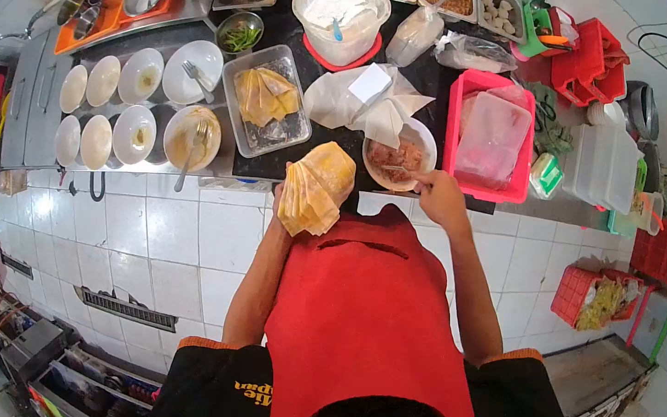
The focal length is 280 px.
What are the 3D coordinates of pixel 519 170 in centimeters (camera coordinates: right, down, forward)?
(47.8, -10.7, 61.5)

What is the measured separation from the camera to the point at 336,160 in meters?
0.532

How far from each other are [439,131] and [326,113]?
283mm

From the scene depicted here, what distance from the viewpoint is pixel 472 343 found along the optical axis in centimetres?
40.5

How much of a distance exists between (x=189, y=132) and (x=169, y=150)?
6.6cm

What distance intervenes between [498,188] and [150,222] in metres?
1.868

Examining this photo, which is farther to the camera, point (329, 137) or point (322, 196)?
point (329, 137)

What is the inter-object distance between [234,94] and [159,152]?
256mm

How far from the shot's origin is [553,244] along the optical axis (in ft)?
5.517

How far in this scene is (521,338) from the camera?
1687 millimetres

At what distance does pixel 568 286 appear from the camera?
160.2 centimetres

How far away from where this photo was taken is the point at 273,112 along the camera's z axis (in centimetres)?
62.2

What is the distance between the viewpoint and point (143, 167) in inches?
24.40

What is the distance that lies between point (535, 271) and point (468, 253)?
182.4 cm

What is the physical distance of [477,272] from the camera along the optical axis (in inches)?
16.60

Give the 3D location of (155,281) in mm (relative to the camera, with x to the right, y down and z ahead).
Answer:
(-1225, 478, 1615)

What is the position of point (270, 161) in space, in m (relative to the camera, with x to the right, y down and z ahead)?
(-0.148, -0.111, 0.652)

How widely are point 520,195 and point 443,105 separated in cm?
30.1

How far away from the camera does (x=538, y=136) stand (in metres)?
0.665
